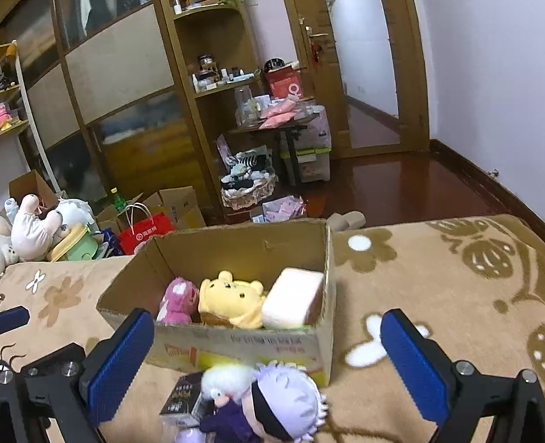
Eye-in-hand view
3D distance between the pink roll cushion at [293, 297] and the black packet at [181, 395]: 16 centimetres.
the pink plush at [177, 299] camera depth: 30 centimetres.
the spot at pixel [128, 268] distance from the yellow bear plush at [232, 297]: 14 centimetres.
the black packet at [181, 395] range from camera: 22 centimetres.
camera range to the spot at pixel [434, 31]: 123 centimetres.
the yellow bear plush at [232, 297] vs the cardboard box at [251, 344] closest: The cardboard box.
